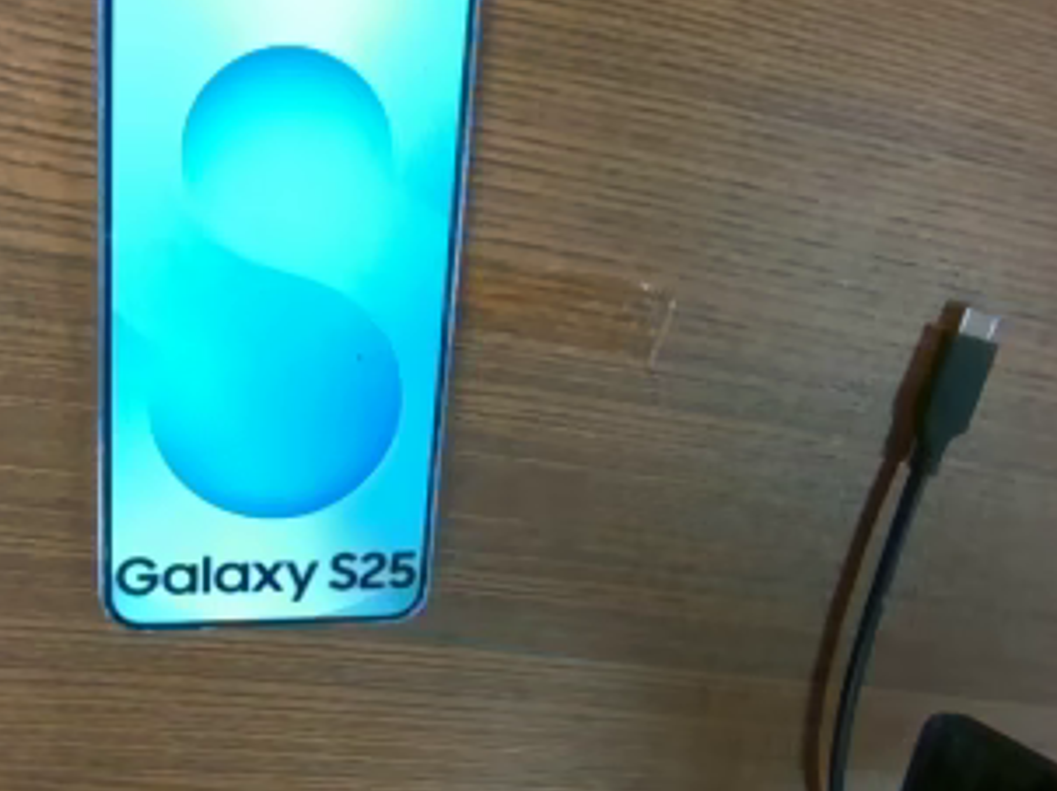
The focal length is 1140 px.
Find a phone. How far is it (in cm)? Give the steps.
Location: (288, 8)
Edge pixels: (104, 257), (458, 259)
Span in the image = √((458 - 104)² + (259 - 257)²) = 354 px
Physical span ≈ 6.9 cm
Depth = focal length · physical span / span in the image = 1140 · 6.9 / 354 = 22.2 cm
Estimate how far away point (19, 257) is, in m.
0.219
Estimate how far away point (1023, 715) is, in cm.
30.6
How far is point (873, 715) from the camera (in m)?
0.295
